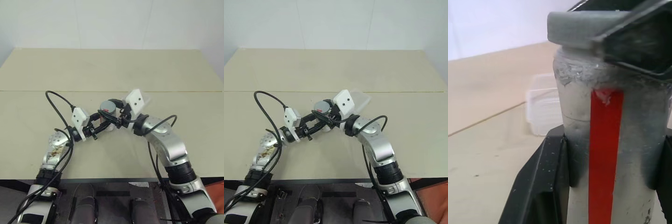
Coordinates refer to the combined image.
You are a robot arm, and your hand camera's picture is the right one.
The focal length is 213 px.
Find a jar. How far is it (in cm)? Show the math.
Position in the image: (608, 165)
Endpoints: (564, 130), (667, 121)
Size in pixels = sqrt((667 - 564)^2 + (130 - 121)^2) = 103 px
Actual size ≈ 3.6 cm
Distance = focal length * actual size / size in pixels = 213 * 3.6 / 103 = 7.4 cm
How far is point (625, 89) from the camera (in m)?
0.060
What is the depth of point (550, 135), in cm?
8.1
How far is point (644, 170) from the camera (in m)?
0.075
